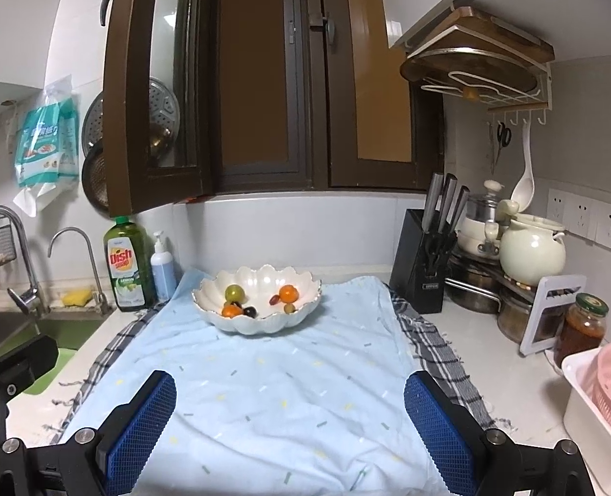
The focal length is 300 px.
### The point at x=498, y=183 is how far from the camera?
Close to 63.5 centimetres.

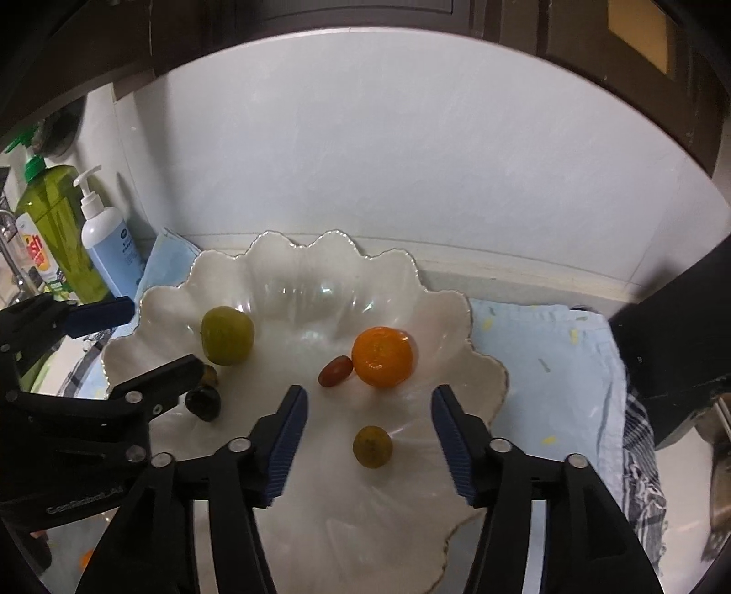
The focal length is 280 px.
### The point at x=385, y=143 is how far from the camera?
Close to 18.3 centimetres.

